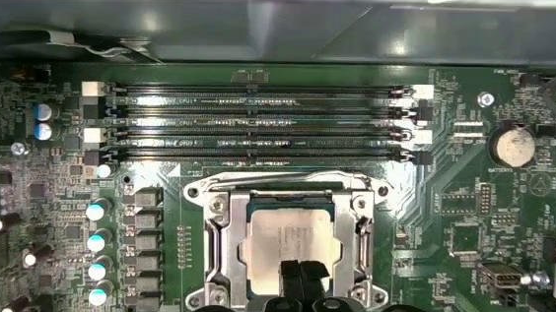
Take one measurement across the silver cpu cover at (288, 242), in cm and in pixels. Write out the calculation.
Actual size ≈ 8.1 cm
Edge pixels: (205, 244), (371, 241)
Apparent size = √((371 - 205)² + (244 - 241)²) = 166 px
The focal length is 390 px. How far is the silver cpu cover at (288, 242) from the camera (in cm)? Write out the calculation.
Distance from the camera = focal length · actual size / apparent size = 390 · 8.1 / 166 = 19.0 cm
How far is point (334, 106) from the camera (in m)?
0.191
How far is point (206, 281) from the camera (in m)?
0.190
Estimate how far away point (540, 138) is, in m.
0.200
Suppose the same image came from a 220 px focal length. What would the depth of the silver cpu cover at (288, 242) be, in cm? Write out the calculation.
Distance from the camera = focal length · actual size / apparent size = 220 · 8.1 / 166 = 10.7 cm
